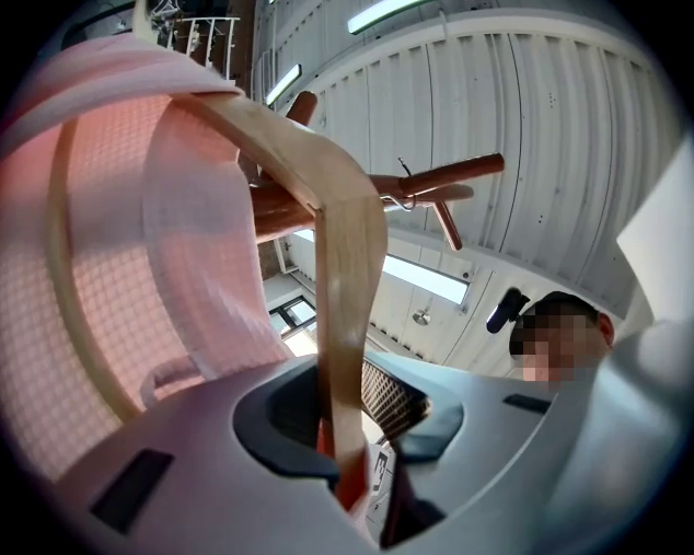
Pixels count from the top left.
The segment joining the peg located at [442, 175] and the spot at pixel [285, 297] has a length of 4.31 m.
Measured from the camera, the closer of the peg located at [442, 175] and the spot at pixel [397, 281] is the peg located at [442, 175].
The direct distance between the spot at pixel [397, 281] and the spot at pixel [411, 242] works out to 0.78 m.
The range offset of the spot at pixel [288, 309] beyond the spot at pixel [488, 206] is 2.99 m.
The depth of the spot at pixel [285, 297] is 4.05 m.
The spot at pixel [467, 274] and the spot at pixel [404, 285] differ in depth, and the closer of them is the spot at pixel [467, 274].
From the lens, the spot at pixel [411, 242] is about 1.48 m away.
The direct distance between the spot at pixel [488, 206] and the spot at pixel [288, 309] works out to 4.20 m.
